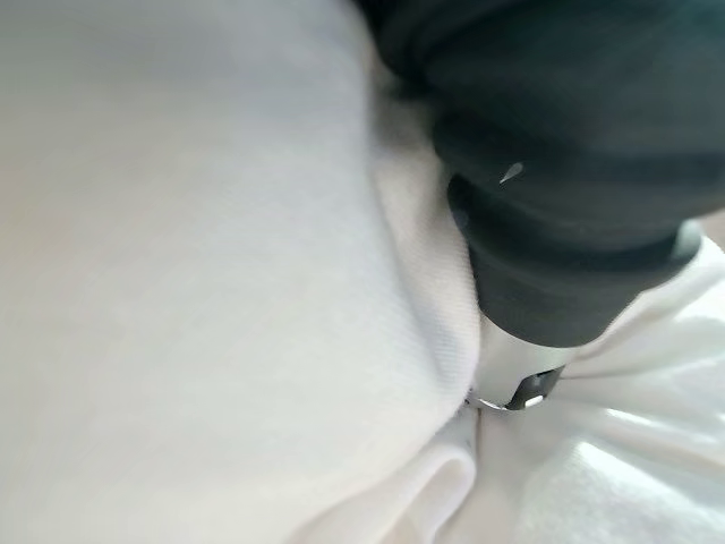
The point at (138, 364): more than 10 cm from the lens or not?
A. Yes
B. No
B
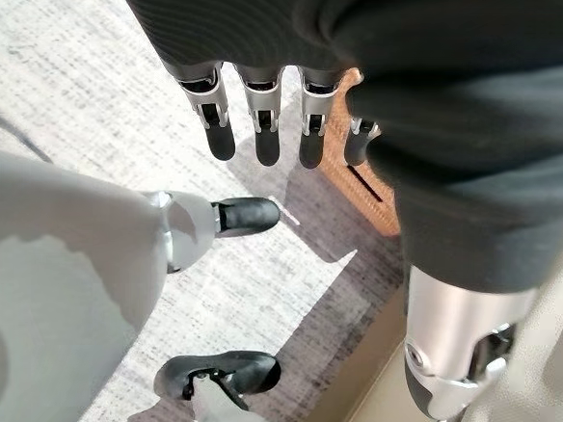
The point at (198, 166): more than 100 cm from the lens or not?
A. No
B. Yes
A
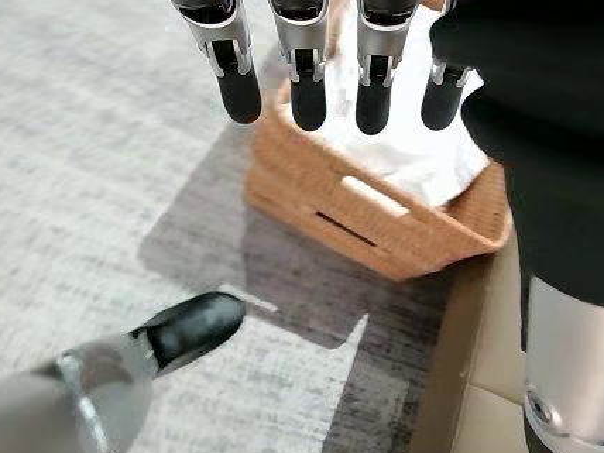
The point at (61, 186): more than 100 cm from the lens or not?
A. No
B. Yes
A
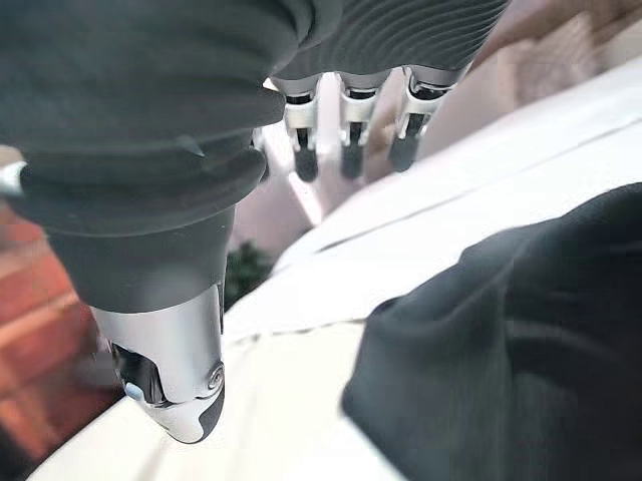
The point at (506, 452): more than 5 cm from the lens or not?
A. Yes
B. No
A
